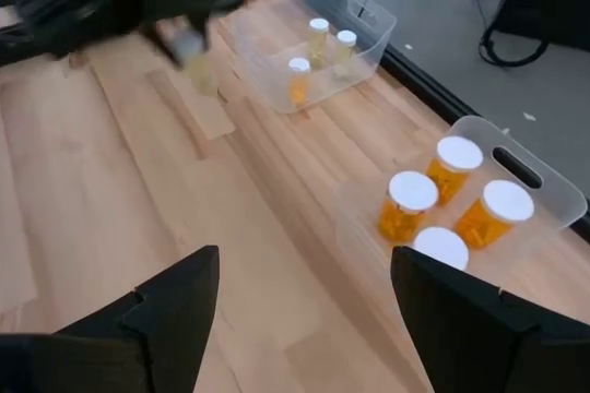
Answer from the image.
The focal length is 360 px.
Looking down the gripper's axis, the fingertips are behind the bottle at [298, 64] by thirty-eight centimetres.
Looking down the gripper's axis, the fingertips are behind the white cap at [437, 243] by eighteen centimetres.
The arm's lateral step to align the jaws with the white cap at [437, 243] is thirteen centimetres right.
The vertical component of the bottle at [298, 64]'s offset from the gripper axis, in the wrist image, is six centimetres up.
